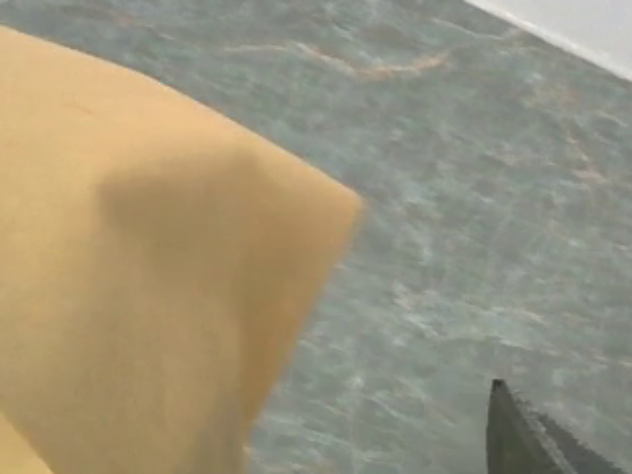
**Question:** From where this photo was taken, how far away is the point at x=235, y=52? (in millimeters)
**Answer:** approx. 731 mm

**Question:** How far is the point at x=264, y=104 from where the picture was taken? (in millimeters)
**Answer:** approx. 702 mm

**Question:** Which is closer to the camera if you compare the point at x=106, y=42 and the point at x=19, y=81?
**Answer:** the point at x=19, y=81

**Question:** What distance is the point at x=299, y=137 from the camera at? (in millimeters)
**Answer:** approx. 682 mm

